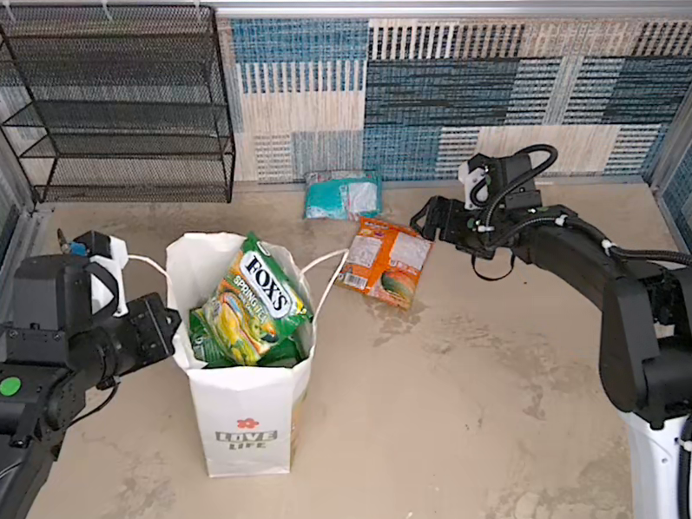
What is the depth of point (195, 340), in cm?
85.6
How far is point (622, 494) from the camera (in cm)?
88.1
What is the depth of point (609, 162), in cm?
126.7
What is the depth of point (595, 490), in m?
0.878
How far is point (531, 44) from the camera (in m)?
1.071
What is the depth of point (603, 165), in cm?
127.2
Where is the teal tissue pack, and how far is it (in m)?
(324, 198), 1.188 m
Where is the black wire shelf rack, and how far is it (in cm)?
(97, 103), 112.5 cm
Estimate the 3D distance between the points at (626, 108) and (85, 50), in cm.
93.3
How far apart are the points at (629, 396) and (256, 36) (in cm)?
74.7
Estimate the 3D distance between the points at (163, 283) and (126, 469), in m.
0.301
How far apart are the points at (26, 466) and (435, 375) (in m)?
0.650
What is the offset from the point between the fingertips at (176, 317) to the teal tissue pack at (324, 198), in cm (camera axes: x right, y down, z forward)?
17.2, -17.0, 43.6
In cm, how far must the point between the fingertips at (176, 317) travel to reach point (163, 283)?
4.4
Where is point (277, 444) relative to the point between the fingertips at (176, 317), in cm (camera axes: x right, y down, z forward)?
11.1, 16.3, 5.8
